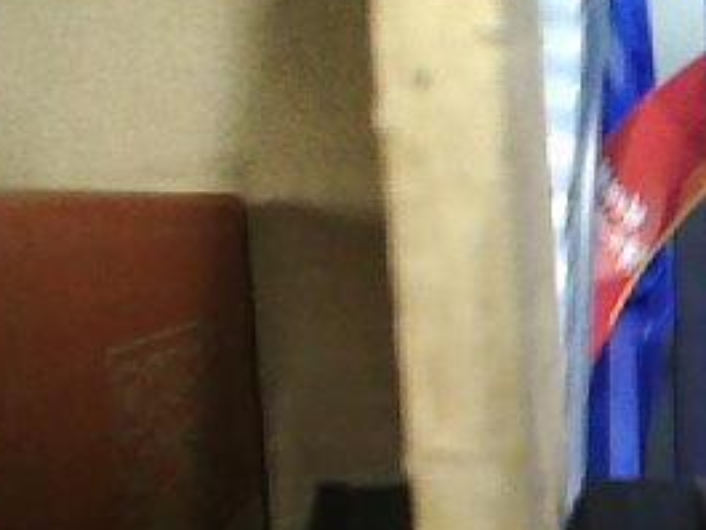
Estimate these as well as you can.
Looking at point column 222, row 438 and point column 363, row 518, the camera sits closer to point column 363, row 518.
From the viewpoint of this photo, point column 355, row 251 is 25.5 centimetres away.
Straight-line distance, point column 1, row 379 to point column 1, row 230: 1.7 centimetres.
